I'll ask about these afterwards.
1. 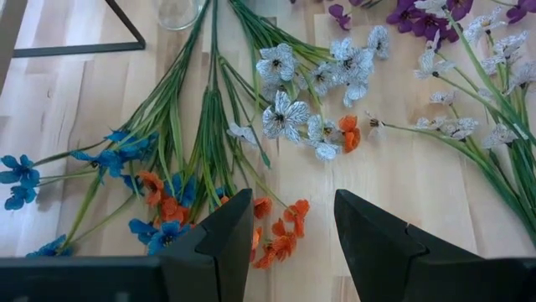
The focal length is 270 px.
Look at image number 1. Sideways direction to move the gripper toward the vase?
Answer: left
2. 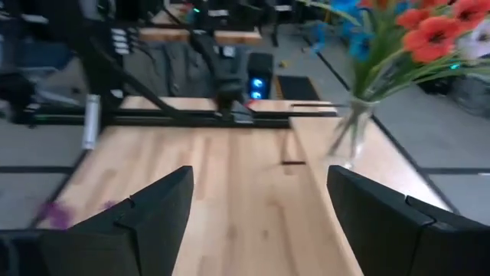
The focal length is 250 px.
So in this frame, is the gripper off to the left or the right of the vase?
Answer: left
